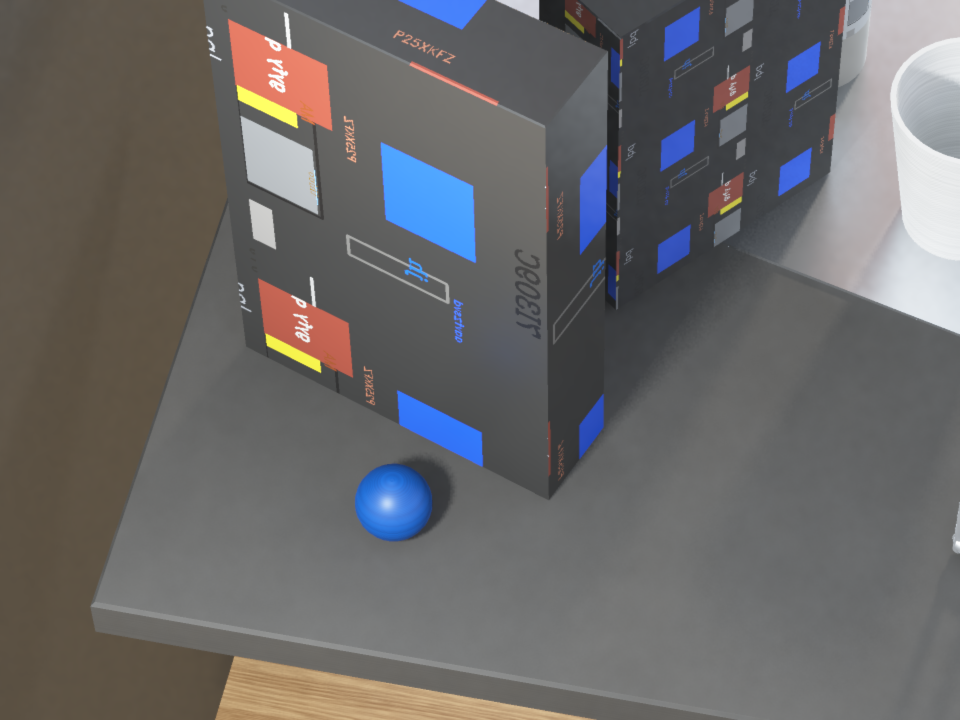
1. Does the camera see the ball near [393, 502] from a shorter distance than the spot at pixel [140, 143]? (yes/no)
Yes
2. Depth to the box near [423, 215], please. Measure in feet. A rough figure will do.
Around 6 feet
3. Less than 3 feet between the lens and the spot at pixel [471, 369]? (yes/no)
No
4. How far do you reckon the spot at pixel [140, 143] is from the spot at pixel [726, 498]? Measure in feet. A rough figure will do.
Around 2 feet
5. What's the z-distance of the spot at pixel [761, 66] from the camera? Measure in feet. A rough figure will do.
Around 6 feet
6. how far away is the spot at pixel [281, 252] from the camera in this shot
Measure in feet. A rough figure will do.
Around 6 feet
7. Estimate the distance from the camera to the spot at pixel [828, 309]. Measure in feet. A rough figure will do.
Around 6 feet
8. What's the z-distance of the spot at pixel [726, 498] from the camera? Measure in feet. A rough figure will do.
Around 6 feet
